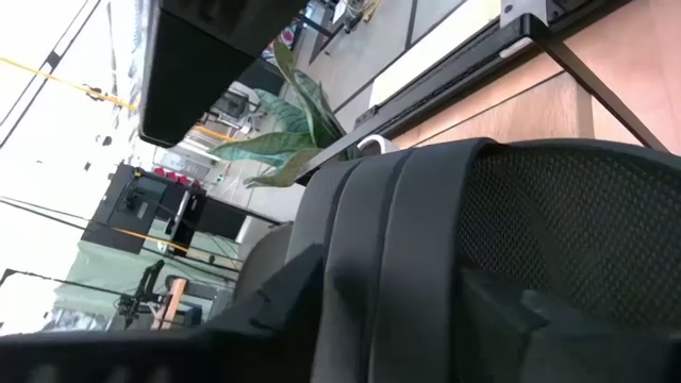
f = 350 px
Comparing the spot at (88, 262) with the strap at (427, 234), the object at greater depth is the spot at (88, 262).
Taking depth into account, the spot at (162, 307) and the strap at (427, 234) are 2.70 m apart.
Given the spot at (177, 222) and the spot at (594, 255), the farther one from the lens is the spot at (177, 222).
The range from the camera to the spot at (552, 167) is 0.10 m.
